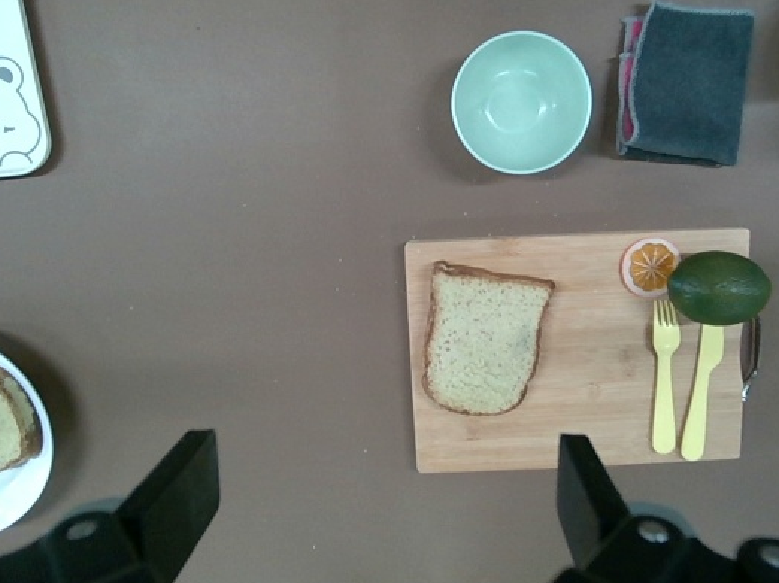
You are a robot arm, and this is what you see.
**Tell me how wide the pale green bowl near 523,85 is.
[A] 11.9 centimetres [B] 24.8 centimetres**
A

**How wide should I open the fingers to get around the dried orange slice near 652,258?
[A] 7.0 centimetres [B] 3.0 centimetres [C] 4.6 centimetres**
C

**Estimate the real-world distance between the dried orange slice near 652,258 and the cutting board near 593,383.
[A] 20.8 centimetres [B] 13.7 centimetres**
B

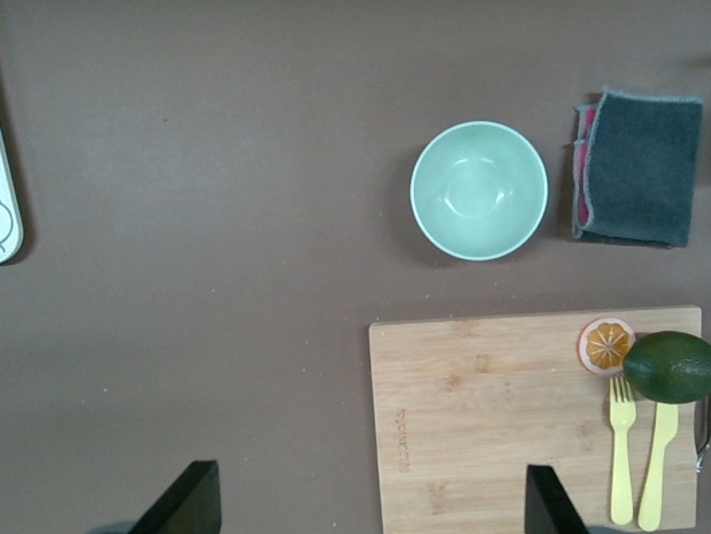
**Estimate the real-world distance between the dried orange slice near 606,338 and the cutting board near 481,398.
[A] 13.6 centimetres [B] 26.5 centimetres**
A

